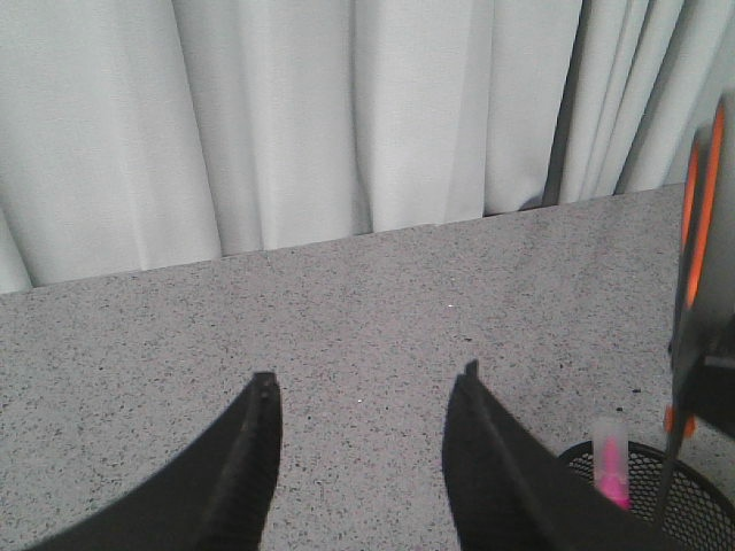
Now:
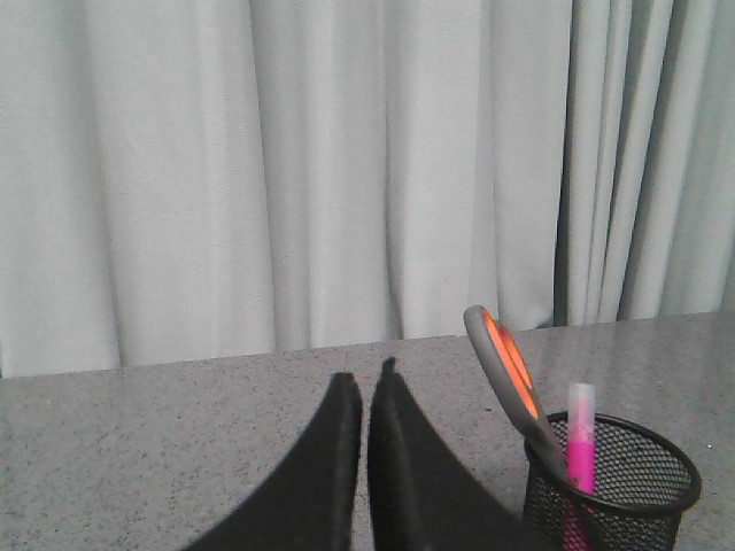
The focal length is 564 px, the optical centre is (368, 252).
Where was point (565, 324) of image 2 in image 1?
[558, 197]
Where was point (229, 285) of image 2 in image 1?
[148, 191]
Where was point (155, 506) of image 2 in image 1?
[71, 513]
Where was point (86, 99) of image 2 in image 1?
out of view
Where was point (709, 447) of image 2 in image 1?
hidden
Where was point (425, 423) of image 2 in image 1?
on the gripper
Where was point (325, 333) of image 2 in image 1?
[279, 233]
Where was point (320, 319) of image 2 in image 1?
[273, 219]
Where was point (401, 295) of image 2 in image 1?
[371, 182]
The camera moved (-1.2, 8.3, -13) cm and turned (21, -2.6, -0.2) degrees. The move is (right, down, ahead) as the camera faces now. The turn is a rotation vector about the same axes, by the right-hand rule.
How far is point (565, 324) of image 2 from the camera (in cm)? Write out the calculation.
Match in image 1: (558, 197)
Lens distortion: small
Corrected for the turn = (558, 197) rotated by (-21, 2.6, 0.2) degrees = (594, 409)
Shift in y = 409 - 324 = 85 px
Pixels from centre = 409 - 252 = 157 px
Depth = (focal length * move down - pixels from centre * move ahead) / shift = (564 * 8.3 - 157 * (-13)) / 85 = (4681.2 - (-2041)) / 85 = 6722.2 / 85 = 79.1 cm
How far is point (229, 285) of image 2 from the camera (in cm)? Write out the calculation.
Match in image 1: (148, 191)
Lens distortion: small
Corrected for the turn = (148, 191) rotated by (-21, 2.6, 0.2) degrees = (171, 400)
Shift in y = 400 - 285 = 115 px
Pixels from centre = 400 - 252 = 148 px
Depth = (focal length * move down - pixels from centre * move ahead) / shift = (564 * 8.3 - 148 * (-13)) / 115 = (4681.2 - (-1924)) / 115 = 6605.2 / 115 = 57.4 cm
